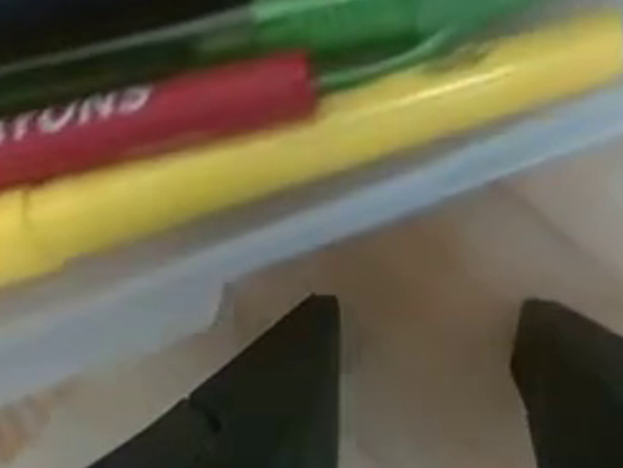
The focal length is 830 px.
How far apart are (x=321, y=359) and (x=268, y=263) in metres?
0.027

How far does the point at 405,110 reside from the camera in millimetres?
96

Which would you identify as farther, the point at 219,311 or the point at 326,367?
the point at 219,311

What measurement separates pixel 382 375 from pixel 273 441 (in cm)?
4.3

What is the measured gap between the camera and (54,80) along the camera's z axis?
0.308 feet

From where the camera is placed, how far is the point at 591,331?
9.2cm

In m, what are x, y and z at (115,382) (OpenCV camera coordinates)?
(-0.026, 0.020, 0.114)

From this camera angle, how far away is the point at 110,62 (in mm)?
93

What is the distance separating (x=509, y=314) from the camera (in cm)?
10.8

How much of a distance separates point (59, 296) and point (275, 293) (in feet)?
0.094

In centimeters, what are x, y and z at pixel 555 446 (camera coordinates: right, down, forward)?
(2.8, 2.4, 9.3)

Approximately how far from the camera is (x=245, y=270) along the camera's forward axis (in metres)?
0.111

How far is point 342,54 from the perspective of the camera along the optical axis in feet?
0.313

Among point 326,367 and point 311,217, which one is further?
point 311,217

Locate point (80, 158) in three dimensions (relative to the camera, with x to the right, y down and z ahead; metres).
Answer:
(-0.026, -0.009, 0.094)

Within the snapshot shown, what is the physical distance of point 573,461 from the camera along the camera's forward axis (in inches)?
3.47

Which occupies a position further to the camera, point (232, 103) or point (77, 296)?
point (77, 296)

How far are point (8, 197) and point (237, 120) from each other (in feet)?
0.090

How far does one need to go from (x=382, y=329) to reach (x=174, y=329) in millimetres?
28

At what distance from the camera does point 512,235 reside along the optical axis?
4.24 inches

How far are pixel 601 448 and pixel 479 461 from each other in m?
0.030
